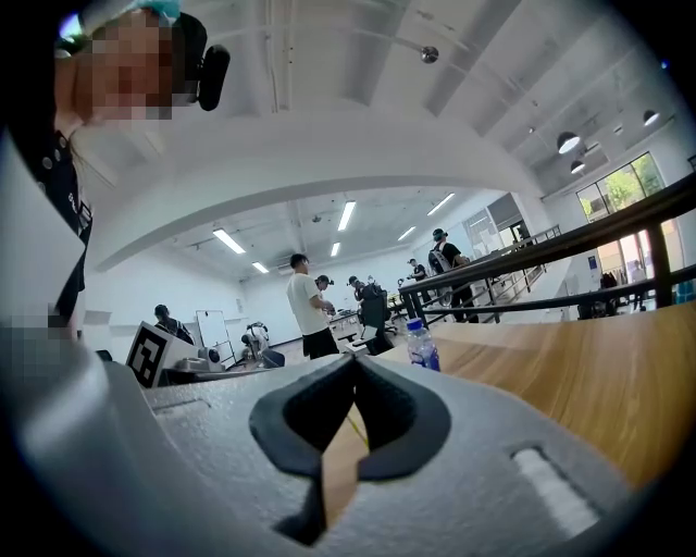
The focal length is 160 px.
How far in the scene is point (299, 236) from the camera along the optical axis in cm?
472.5

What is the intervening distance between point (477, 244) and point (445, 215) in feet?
4.977

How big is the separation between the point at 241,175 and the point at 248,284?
180.61 inches

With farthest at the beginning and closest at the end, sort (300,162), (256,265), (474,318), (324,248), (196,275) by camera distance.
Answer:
(324,248)
(256,265)
(196,275)
(474,318)
(300,162)

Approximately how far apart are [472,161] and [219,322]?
266.16 inches

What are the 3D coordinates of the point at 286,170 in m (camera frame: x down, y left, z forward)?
(-1.024, 0.618, 1.399)

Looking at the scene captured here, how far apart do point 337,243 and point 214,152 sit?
14.181 ft

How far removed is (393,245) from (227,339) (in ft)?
20.197

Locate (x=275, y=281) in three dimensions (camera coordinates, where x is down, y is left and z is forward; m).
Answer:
(0.217, 2.442, 5.159)

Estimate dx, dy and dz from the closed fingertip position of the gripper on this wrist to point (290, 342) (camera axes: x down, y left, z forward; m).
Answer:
(2.209, 1.960, 5.006)

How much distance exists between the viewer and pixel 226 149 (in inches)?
50.92

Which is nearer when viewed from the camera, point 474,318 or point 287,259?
point 474,318

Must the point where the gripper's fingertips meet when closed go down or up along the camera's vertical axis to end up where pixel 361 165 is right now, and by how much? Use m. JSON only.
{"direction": "up", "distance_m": 1.224}

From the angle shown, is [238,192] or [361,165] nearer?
[238,192]

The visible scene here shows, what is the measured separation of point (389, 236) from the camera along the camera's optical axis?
5746mm

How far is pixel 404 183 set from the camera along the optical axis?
1.833 metres

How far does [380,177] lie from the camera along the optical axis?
1638 millimetres

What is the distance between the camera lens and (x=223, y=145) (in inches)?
50.78

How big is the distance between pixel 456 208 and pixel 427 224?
112.2 centimetres

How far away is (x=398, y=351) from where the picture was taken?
0.730 metres

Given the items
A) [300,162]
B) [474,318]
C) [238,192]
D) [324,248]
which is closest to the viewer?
[238,192]

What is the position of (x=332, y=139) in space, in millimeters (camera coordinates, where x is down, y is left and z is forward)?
(-1548, 200, 1575)

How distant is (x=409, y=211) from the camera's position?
516.7cm

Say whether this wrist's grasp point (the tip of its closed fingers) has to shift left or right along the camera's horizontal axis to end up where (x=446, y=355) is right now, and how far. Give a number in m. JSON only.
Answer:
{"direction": "right", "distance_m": 0.364}

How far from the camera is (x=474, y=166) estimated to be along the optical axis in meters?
2.147

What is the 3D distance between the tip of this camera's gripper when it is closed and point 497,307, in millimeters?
933

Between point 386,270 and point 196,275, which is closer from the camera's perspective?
point 196,275
